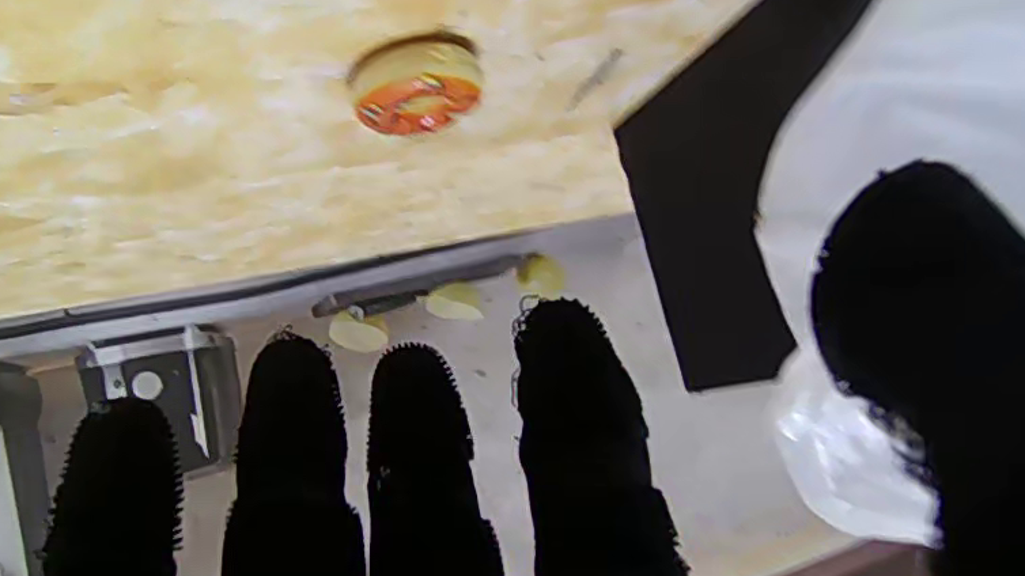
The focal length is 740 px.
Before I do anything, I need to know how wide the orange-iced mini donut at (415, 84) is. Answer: Approximately 48 millimeters.
